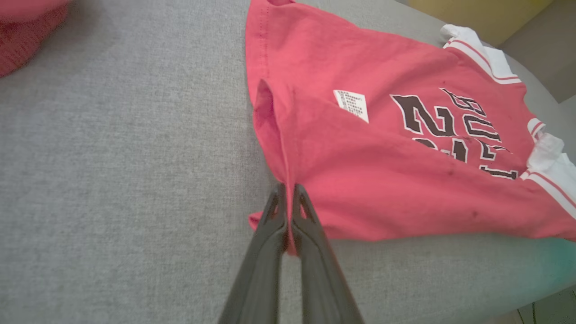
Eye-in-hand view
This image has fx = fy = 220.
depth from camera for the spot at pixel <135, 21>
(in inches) I'd estimate 6 in.
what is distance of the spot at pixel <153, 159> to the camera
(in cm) Depth: 13 cm.
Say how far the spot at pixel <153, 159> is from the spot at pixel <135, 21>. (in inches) approx 5 in
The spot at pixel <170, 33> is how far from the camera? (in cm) It's roughly 17 cm from the lens.
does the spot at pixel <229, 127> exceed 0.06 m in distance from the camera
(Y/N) Y
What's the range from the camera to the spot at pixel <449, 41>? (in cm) 28 cm or so.
